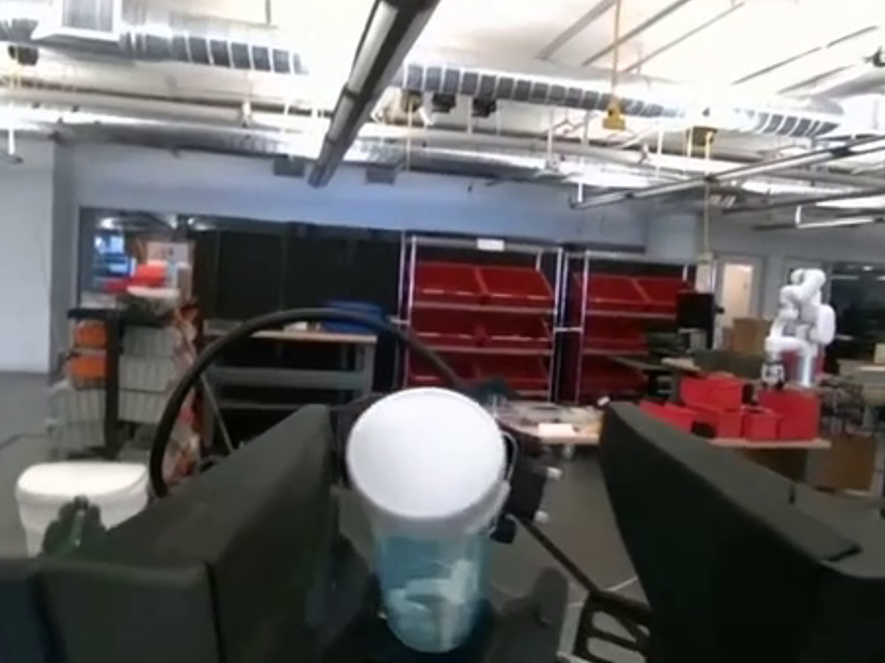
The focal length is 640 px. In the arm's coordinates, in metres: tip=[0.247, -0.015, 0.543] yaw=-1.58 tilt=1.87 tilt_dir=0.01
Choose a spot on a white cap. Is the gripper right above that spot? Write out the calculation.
White cap: at (426, 461)
Spot straight below the gripper: (456, 558)
Offset right in the image ≈ -0.006 m
Offset up in the image ≈ -0.009 m, ignoring height (the point only appears above the landing spot because of the viewpoint)
Image right, in the arm's axes = (cos(yaw), sin(yaw)) = (cos(-1.58), sin(-1.58)) = (-0.009, -1.000)
Image up, in the arm's axes = (-sin(yaw), cos(yaw)) = (1.000, -0.009)
Move = offset right * image right + offset up * image up = -0.006 * (-0.009, -1.000) + (-0.009) * (1.000, -0.009) = (-0.009, 0.006) m
New position = tip + move = (0.247, -0.015) + (-0.009, 0.006) = (0.238, -0.009) m
Length of the move = sqrt((-0.009)^2 + 0.006^2) = 0.011 m
Lined up (within 0.02 m)? 0.011 < 0.02, so yes
